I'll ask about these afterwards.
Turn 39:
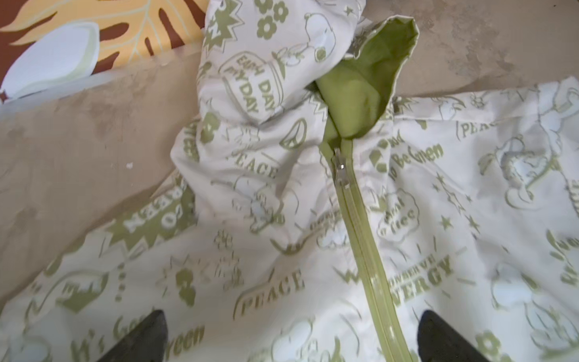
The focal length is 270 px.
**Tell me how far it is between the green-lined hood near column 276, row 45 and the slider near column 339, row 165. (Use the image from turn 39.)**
I get 9.7 centimetres.

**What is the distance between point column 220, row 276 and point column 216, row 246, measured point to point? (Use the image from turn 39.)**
That's roughly 2.0 centimetres.

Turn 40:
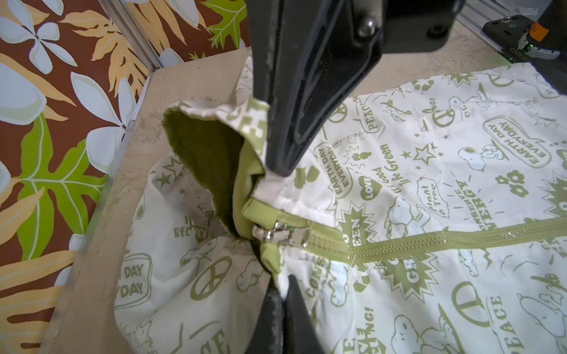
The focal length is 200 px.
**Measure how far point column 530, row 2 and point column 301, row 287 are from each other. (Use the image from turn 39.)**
Just about 45.5 centimetres.

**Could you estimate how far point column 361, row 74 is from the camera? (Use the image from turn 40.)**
9.6 centimetres from the camera.

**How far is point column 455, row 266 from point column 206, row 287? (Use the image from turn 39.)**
It comes to 16.9 centimetres.

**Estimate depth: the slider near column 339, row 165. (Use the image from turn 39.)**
Somewhere near 21.1 centimetres.

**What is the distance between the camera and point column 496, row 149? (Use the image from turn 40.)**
Its depth is about 25.7 centimetres.

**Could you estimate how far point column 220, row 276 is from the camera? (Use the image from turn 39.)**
Point column 220, row 276 sits about 18.7 centimetres away.

